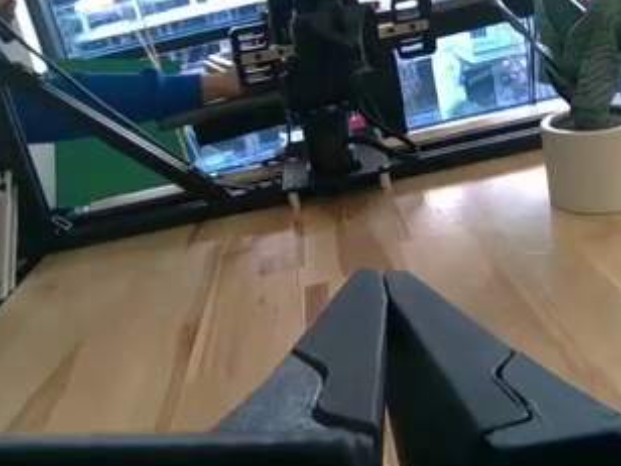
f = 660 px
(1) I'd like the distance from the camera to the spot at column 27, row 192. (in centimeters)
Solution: 75 centimeters
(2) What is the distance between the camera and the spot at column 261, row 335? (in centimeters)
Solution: 50 centimeters
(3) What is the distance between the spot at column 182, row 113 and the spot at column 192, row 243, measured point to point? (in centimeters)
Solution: 45 centimeters
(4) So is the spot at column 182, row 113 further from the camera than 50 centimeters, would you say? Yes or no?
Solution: Yes
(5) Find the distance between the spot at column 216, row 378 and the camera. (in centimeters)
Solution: 46 centimeters
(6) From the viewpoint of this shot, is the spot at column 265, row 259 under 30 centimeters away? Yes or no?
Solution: No
